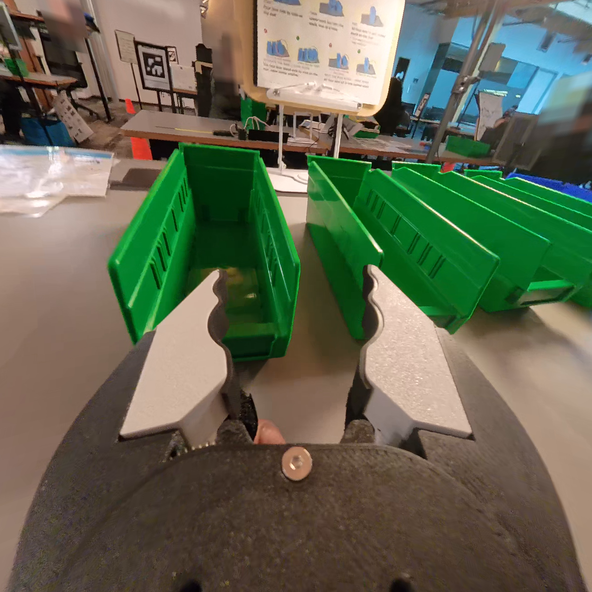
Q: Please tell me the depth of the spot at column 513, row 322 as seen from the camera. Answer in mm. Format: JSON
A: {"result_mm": 304}
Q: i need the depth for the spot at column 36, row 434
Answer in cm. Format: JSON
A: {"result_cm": 15.6}
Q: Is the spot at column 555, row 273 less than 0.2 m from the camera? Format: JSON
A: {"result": false}
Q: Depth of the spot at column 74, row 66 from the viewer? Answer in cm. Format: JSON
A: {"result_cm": 414.4}
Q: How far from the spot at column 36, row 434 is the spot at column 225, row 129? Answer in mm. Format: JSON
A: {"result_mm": 1991}
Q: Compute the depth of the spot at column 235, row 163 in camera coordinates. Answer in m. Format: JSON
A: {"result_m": 0.352}
